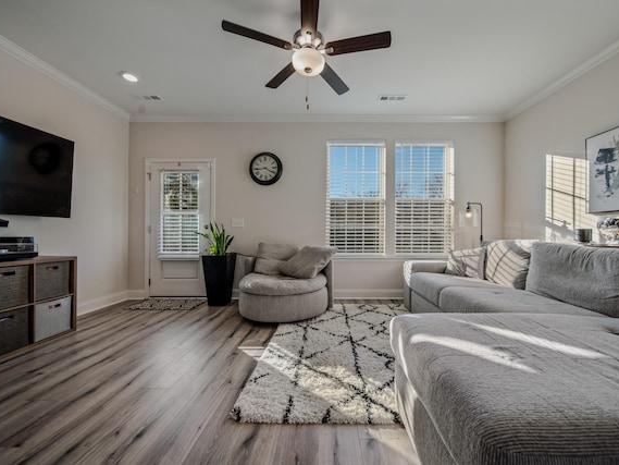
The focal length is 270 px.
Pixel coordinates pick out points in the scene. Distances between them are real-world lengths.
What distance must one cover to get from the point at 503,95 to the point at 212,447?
4371 millimetres

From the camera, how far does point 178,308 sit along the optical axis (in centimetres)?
350

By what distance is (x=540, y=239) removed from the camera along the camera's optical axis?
3126 millimetres

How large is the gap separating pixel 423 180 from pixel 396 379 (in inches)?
124

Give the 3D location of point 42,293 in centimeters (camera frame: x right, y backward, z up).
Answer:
(-236, -248, -54)

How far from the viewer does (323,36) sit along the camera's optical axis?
2295 mm

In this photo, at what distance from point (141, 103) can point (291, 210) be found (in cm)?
244

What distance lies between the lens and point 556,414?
61 cm

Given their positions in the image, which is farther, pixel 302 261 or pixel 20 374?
pixel 302 261

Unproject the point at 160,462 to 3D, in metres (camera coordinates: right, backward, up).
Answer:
(-0.64, -1.18, -0.99)

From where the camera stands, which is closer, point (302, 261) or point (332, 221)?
point (302, 261)

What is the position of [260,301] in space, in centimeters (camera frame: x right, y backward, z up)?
(-51, -283, -72)

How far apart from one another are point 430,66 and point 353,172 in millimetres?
1607

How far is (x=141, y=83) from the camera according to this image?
3155 mm

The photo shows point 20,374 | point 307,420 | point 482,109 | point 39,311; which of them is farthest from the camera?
point 482,109

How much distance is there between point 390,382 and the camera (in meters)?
1.70

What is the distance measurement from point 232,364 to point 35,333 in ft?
5.93

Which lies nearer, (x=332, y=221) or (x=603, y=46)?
(x=603, y=46)

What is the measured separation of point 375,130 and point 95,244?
13.4 ft

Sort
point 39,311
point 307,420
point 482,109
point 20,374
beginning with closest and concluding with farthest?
point 307,420
point 20,374
point 39,311
point 482,109

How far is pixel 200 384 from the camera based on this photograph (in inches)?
69.3

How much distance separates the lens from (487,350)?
3.24 ft

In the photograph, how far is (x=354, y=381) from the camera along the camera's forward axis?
172 cm
